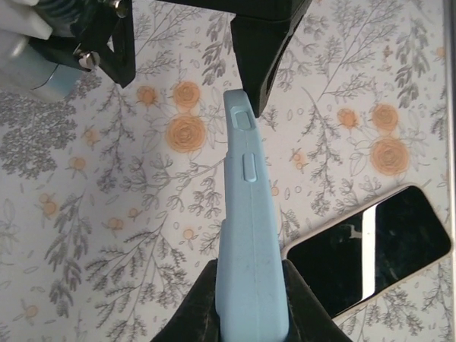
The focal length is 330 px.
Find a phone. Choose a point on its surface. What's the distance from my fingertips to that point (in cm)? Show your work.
Where the fingertips would meet: pixel (250, 277), depth: about 9.5 cm
Phone: pixel (381, 243), depth: about 29.7 cm
Forward = object depth - fingertip depth = 29.7 - 9.5 = 20.2 cm
Right of the fingertips: about 12.2 cm
Down from the fingertips: about 4.3 cm
Straight-line distance = sqrt(forward^2 + right^2 + down^2) = sqrt(20.2^2 + 12.2^2 + 4.3^2) = 24.0 cm
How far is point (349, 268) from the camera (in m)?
0.292
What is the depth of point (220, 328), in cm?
6.3
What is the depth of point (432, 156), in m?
0.330
